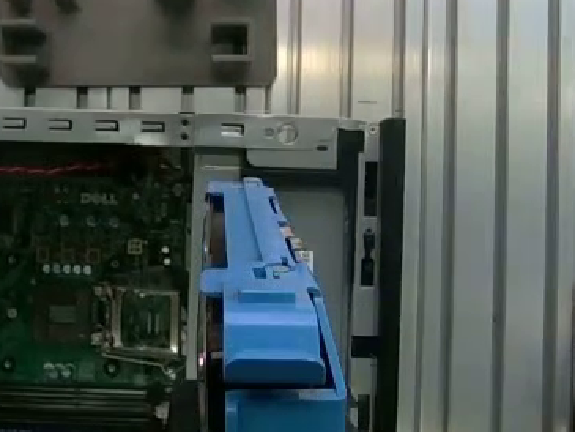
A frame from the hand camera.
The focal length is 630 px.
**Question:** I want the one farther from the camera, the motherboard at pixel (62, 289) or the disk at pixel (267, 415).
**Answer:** The motherboard.

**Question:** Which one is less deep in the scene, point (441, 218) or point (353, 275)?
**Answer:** Point (353, 275).

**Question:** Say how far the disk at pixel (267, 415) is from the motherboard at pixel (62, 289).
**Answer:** ~36.1 centimeters.

